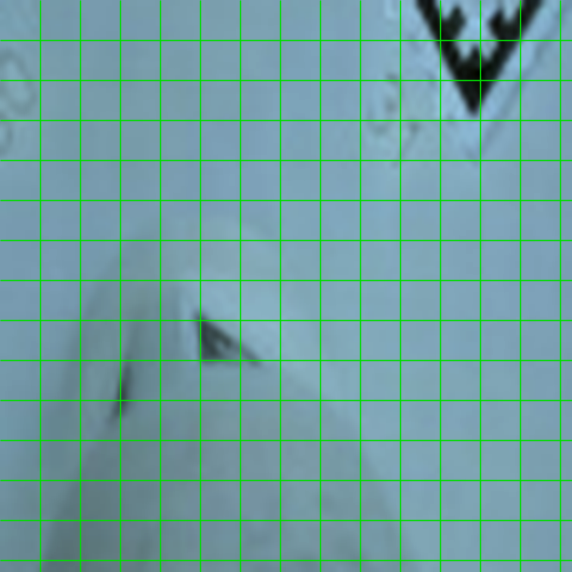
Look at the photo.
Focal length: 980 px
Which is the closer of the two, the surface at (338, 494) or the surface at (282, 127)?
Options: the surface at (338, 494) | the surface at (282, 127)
the surface at (338, 494)
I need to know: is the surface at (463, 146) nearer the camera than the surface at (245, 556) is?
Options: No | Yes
No
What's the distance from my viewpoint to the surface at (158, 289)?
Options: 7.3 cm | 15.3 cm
15.3 cm
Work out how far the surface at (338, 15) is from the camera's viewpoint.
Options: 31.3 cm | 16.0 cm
16.0 cm
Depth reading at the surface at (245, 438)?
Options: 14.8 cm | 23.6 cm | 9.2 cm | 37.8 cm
9.2 cm
